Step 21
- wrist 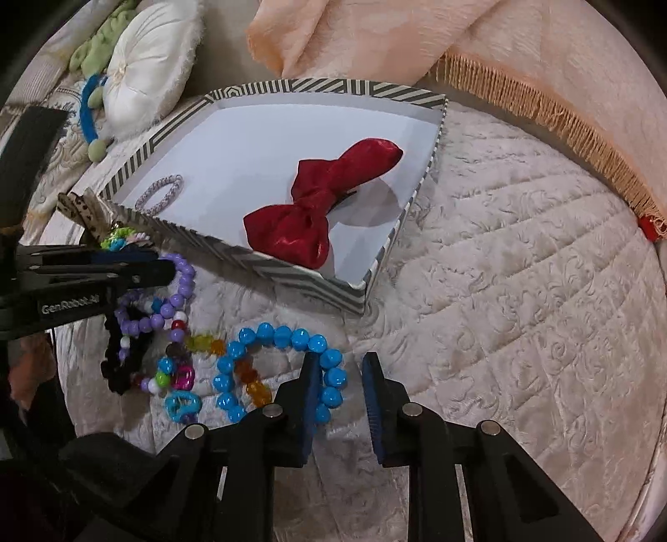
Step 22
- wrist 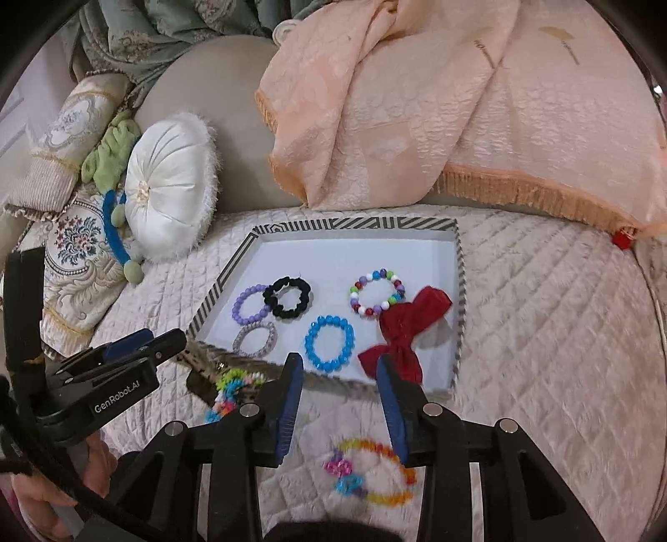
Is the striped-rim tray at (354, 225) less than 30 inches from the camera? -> Yes
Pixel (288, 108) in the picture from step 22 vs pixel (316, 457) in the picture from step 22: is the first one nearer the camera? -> No
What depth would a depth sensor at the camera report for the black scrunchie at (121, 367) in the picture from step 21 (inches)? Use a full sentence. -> By my estimate, the black scrunchie at (121, 367) in the picture from step 21 is 4.4 inches from the camera.
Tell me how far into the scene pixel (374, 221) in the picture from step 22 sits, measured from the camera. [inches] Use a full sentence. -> By my estimate, pixel (374, 221) in the picture from step 22 is 13.6 inches from the camera.
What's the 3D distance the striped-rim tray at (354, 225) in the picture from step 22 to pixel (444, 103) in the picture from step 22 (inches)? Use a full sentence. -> In the real scene, the striped-rim tray at (354, 225) in the picture from step 22 and pixel (444, 103) in the picture from step 22 are separated by 8.9 inches, point to point.
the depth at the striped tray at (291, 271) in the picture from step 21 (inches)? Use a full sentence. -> The striped tray at (291, 271) in the picture from step 21 sits 4.5 inches from the camera.
